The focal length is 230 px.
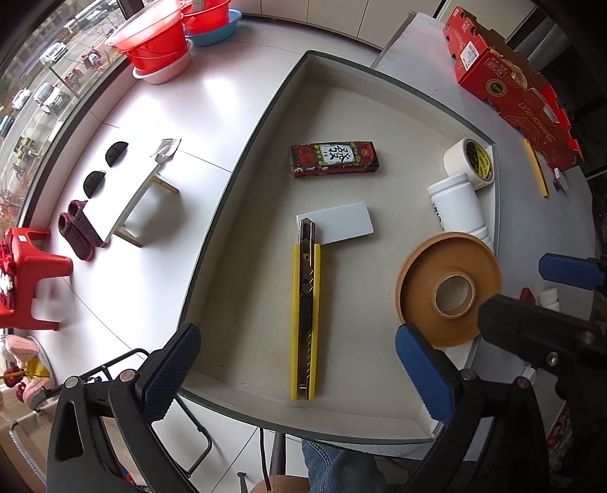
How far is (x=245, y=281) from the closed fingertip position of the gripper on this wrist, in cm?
4.7

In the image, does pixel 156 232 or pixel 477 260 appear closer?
pixel 477 260

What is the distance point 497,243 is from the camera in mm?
138

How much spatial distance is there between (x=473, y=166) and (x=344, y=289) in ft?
0.612

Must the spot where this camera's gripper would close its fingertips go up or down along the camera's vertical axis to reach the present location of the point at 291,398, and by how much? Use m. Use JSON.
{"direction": "down", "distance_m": 0.063}

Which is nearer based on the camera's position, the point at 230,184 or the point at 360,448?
the point at 230,184

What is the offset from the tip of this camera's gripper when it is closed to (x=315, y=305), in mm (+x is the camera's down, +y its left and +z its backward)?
(-6, -11, -13)

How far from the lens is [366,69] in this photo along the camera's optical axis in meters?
0.147

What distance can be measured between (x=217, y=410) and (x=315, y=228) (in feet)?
0.439

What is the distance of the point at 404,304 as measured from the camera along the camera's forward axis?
14.8 cm

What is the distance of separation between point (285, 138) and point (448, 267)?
15.5 cm

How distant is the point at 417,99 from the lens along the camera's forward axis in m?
0.157

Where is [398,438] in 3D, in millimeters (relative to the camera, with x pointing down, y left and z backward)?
(135, -75, -125)

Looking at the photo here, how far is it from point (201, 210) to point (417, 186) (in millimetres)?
671

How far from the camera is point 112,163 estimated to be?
1.660ft

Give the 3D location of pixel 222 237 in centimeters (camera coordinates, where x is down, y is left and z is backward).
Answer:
(-1.4, 4.9, -14.7)

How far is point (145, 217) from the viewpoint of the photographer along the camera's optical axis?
0.687m

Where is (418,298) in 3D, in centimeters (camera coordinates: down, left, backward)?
(2.8, -8.3, -14.4)

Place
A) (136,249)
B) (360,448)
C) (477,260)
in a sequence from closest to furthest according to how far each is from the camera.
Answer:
1. (477,260)
2. (360,448)
3. (136,249)

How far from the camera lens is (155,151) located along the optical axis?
692mm

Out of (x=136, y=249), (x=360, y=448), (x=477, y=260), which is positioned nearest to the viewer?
(x=477, y=260)

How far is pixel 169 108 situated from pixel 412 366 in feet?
3.664

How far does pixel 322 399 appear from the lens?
0.150 m

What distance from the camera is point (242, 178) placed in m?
0.142

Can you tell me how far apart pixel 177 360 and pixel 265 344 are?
0.079 meters

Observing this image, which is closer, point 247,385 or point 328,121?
point 247,385

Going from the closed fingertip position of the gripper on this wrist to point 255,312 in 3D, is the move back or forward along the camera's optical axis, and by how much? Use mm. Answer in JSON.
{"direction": "forward", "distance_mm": 23}
